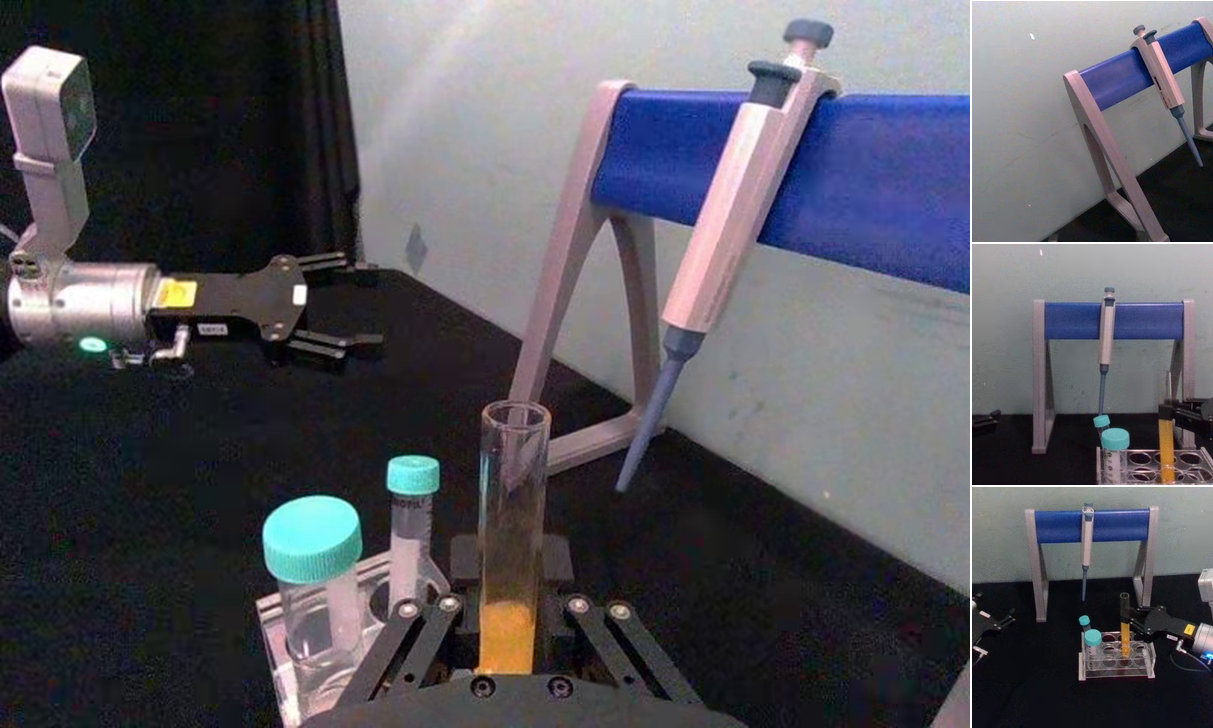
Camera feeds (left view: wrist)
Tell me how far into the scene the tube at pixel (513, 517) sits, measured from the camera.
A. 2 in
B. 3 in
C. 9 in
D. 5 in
D.
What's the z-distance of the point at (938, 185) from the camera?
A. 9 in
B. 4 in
A.
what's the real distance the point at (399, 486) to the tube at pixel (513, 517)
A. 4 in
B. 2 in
A.
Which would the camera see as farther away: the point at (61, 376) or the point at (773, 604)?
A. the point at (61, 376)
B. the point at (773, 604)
A.
